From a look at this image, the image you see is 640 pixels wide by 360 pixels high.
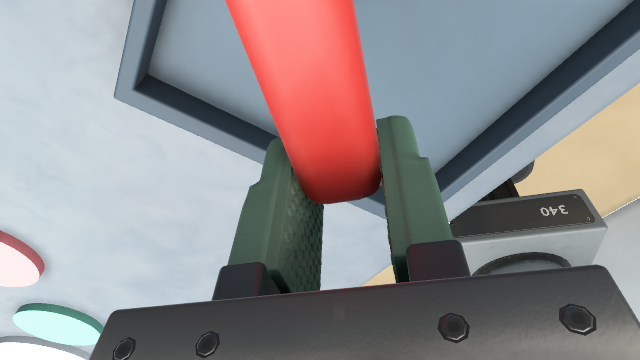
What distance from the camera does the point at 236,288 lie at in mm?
80

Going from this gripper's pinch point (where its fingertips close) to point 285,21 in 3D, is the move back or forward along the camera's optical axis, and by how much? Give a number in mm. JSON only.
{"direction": "back", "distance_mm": 59}

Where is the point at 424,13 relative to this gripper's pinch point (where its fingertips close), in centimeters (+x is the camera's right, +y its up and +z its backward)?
(4.6, 8.4, -6.2)

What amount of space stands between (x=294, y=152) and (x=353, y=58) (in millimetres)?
29

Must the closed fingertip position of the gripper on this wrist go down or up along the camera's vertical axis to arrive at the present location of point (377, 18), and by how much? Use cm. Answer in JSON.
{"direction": "up", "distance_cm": 8.3}

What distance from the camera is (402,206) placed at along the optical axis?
0.086m

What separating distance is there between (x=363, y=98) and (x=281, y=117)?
0.81 inches

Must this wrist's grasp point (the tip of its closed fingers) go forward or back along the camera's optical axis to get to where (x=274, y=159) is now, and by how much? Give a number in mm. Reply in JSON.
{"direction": "back", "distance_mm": 19}

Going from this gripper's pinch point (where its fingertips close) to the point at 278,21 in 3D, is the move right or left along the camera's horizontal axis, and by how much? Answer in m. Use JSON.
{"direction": "left", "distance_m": 0.018}

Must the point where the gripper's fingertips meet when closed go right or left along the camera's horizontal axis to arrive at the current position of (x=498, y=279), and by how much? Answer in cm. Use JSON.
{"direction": "right", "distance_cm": 2.1}

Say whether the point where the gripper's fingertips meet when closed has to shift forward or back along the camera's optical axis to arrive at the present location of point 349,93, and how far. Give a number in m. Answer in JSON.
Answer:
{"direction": "back", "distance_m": 0.047}

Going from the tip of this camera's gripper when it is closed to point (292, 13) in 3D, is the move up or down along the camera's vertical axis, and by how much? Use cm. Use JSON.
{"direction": "up", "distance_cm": 2.8}

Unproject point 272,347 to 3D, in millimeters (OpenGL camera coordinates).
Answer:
(-8, -29, -63)

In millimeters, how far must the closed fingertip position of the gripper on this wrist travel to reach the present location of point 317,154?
37

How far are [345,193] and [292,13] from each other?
0.052 meters

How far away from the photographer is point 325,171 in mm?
100

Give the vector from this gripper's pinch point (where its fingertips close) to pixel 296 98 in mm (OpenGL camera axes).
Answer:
(-15, 15, 47)

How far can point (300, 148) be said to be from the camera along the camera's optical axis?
0.095 meters

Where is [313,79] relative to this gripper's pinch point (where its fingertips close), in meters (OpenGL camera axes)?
(-0.011, 0.018, 0.050)

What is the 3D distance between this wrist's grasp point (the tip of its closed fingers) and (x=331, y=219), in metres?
0.226
